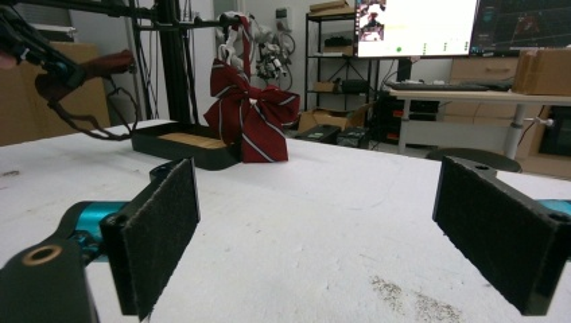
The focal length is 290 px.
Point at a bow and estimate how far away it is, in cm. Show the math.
Pixel: (251, 111)
Edges: (210, 106), (288, 123)
Span in pixels = √((288 − 210)² + (123 − 106)²) = 80 px
Actual span ≈ 11.9 cm
Distance from the camera = focal length × actual span ÷ span in pixels = 290 × 11.9 ÷ 80 = 43.1 cm
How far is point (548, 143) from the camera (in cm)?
200.1
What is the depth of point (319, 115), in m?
2.773
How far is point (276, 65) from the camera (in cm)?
301.2
